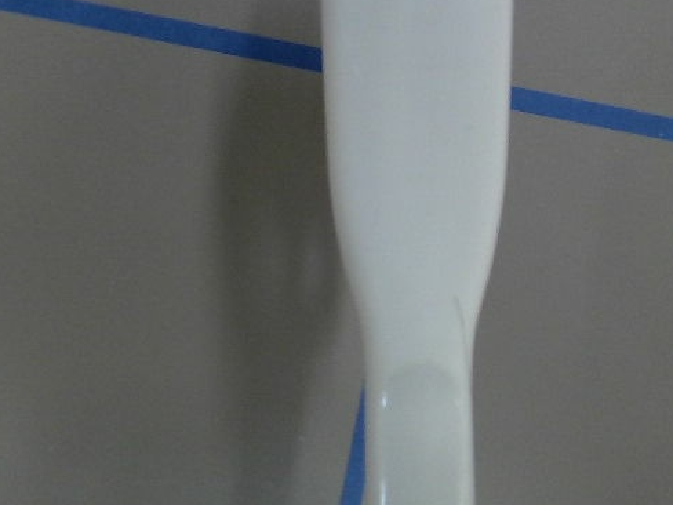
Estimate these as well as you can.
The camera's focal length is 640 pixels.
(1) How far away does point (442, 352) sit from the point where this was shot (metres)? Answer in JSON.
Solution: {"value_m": 0.152}
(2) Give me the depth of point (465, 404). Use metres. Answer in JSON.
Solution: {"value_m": 0.154}
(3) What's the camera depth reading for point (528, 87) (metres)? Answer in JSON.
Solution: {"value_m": 0.273}
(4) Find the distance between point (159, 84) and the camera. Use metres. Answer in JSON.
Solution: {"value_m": 0.270}
